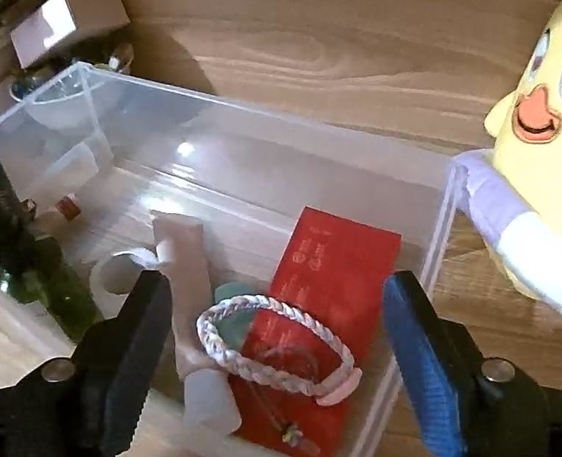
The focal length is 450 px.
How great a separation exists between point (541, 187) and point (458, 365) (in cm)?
12.9

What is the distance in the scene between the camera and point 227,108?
24.0 centimetres

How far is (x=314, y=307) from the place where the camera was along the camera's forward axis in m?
0.210

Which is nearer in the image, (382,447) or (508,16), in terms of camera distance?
(382,447)

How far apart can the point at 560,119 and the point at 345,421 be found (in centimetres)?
16.0

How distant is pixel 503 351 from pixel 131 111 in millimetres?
265

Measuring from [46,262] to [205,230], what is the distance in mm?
108

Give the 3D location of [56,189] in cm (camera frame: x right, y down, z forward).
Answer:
(-15.4, -2.3, 28.5)

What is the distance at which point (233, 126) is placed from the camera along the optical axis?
0.248 meters

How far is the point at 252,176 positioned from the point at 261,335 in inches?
4.18

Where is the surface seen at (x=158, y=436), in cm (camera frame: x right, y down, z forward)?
(-5.5, 9.8, 19.0)

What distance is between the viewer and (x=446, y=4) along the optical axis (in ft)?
0.836

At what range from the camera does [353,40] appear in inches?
11.65

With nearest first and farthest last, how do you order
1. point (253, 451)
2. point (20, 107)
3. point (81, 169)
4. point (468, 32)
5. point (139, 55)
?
point (253, 451)
point (20, 107)
point (468, 32)
point (81, 169)
point (139, 55)

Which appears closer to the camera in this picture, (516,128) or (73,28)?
(516,128)

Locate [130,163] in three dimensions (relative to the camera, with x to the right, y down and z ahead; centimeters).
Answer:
(-10.9, -4.6, 31.6)

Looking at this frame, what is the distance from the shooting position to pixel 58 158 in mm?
287

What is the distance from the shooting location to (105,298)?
21.1 centimetres

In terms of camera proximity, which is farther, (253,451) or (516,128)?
(516,128)

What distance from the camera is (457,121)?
31.2cm

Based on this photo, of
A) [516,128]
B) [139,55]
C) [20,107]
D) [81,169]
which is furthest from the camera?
[139,55]

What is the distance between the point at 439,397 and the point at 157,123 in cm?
24.6

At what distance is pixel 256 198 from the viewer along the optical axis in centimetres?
28.4
